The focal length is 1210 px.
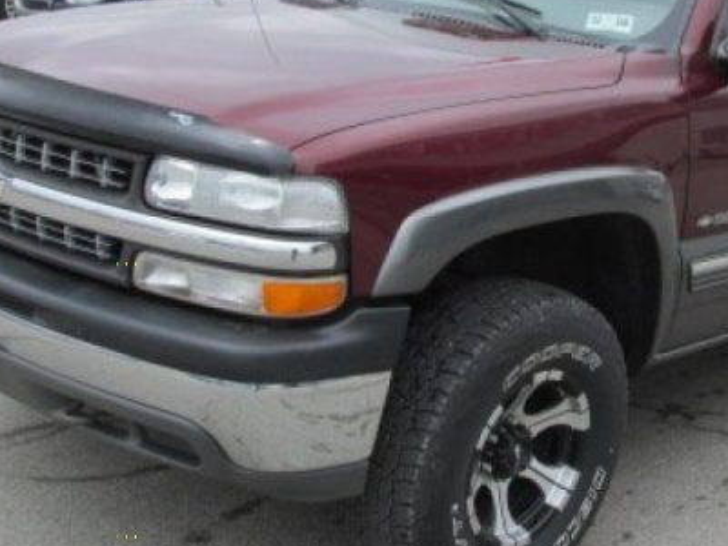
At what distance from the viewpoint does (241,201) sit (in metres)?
2.53

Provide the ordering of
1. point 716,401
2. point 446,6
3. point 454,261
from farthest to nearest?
point 716,401 → point 446,6 → point 454,261

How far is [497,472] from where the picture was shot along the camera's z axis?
305 centimetres

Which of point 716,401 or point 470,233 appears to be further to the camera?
point 716,401

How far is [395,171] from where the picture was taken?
102 inches

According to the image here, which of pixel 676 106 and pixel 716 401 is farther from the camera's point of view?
pixel 716 401

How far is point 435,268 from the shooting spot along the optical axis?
2.68m

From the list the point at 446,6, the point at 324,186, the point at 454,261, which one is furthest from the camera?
the point at 446,6

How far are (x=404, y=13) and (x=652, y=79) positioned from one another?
807 mm

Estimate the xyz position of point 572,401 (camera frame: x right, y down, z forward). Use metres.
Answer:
(0.54, 0.33, 3.12)

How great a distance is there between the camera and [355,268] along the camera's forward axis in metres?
2.57

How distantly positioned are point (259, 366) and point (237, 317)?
148mm

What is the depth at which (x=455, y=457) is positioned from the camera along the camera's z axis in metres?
2.80

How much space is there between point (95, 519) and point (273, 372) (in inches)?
46.9

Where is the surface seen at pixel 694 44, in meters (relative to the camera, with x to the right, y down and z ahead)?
(0.92, -0.63, 3.28)

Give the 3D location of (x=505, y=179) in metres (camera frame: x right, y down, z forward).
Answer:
(0.33, -0.22, 2.79)

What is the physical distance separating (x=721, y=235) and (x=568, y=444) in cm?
78

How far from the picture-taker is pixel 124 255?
2.69 meters

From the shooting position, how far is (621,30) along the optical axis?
338 centimetres

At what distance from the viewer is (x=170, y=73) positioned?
111 inches

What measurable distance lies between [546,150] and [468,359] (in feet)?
1.76

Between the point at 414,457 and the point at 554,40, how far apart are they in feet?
4.18

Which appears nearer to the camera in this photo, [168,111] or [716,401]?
[168,111]
